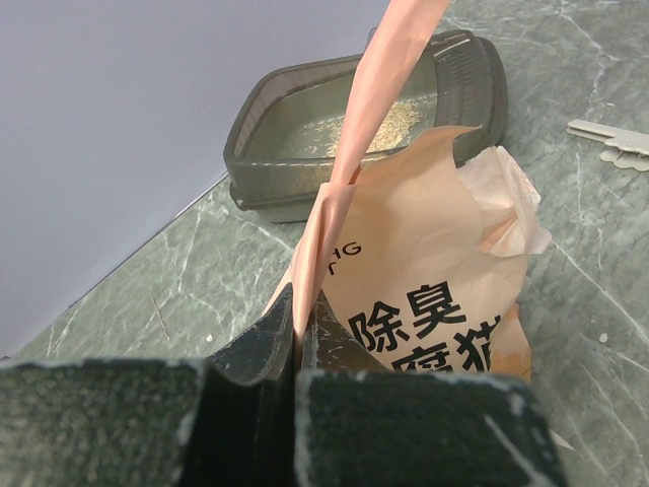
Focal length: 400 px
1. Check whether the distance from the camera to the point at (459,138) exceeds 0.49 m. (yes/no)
No.
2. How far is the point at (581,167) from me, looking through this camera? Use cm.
41.1 cm.
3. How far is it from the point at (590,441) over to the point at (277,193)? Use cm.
37.7 cm.
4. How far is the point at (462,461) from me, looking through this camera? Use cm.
3.0 cm.
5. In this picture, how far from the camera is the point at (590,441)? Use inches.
10.7 in.
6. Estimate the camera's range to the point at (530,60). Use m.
0.553 m.
